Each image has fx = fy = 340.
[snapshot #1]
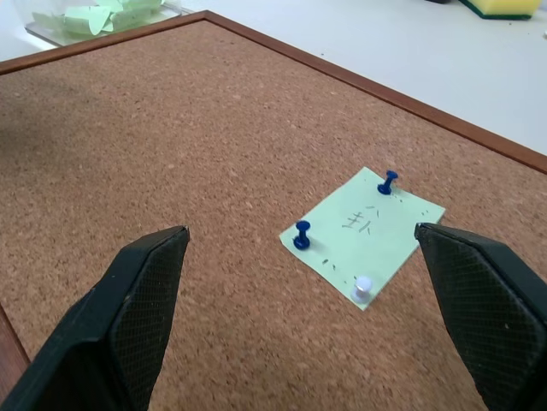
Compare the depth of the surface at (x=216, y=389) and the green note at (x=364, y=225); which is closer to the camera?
surface at (x=216, y=389)
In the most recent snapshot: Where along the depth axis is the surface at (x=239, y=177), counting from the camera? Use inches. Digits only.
7.4
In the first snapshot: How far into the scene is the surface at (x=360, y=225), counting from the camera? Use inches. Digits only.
6.6
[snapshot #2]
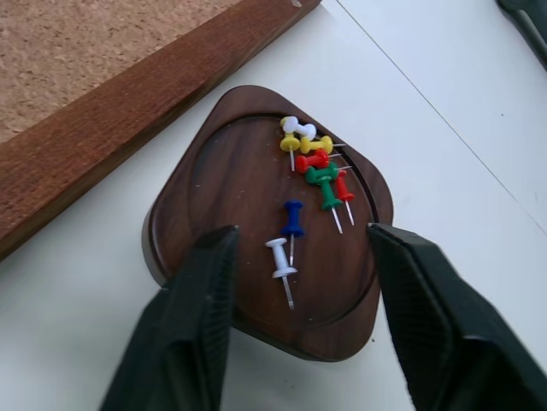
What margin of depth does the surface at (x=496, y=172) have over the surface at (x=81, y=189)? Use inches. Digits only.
6.5
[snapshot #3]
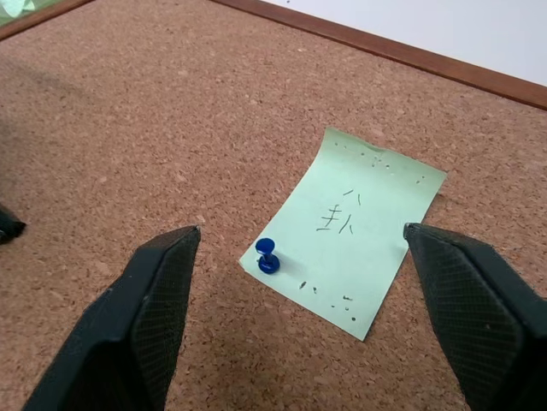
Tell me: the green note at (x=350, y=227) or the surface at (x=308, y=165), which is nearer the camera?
green note at (x=350, y=227)
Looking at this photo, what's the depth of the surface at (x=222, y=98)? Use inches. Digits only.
7.3
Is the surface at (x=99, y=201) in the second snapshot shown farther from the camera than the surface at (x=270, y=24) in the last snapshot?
nope
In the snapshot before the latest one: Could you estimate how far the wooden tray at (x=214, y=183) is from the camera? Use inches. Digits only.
5.1
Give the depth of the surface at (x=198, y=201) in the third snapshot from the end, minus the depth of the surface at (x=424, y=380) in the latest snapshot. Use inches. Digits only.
3.0
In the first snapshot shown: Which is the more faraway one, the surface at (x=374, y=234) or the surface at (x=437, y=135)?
surface at (x=437, y=135)
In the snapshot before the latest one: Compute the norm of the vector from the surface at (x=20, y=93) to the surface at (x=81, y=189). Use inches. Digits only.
1.3
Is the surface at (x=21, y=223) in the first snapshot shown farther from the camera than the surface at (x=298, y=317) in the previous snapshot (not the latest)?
yep
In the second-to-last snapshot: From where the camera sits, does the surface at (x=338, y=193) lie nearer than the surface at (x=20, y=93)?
nope
